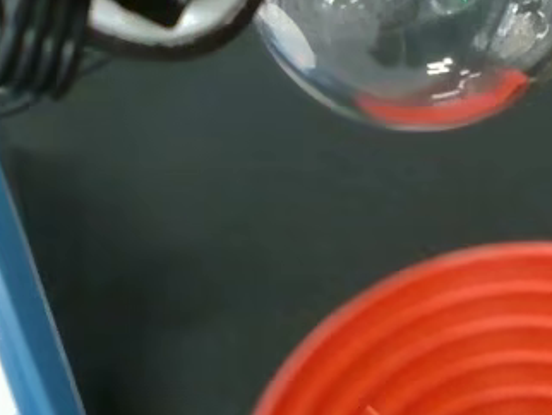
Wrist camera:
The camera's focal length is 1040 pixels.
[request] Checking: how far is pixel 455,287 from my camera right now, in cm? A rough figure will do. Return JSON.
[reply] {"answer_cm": 22}
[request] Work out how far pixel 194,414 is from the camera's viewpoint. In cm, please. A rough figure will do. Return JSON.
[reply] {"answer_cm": 30}
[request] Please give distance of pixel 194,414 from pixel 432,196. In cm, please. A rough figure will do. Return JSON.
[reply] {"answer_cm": 10}
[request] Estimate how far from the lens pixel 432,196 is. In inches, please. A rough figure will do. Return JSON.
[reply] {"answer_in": 13}
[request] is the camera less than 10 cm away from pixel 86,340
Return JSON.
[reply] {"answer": false}
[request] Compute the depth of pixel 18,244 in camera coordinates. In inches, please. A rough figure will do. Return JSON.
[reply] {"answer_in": 13}
